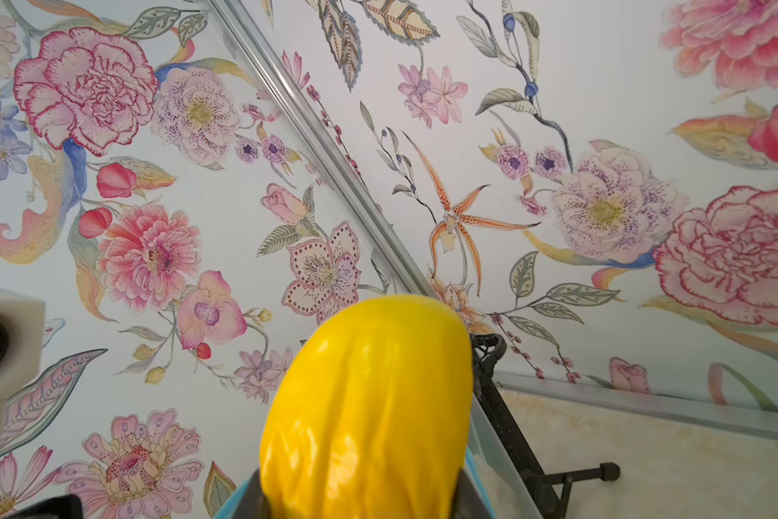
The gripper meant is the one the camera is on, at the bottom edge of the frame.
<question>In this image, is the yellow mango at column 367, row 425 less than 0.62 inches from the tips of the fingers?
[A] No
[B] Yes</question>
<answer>A</answer>
